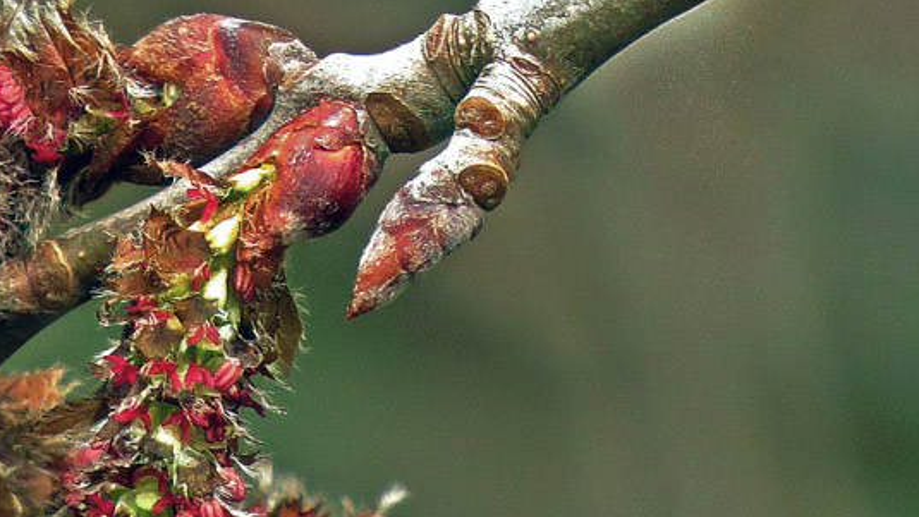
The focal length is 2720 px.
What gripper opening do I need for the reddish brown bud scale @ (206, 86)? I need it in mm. Close to 8 millimetres.
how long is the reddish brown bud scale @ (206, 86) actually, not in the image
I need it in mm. I make the reddish brown bud scale @ (206, 86) about 12 millimetres.
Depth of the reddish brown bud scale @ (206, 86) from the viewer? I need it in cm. 16 centimetres from the camera.
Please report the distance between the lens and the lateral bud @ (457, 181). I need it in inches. Somewhere near 6 inches.
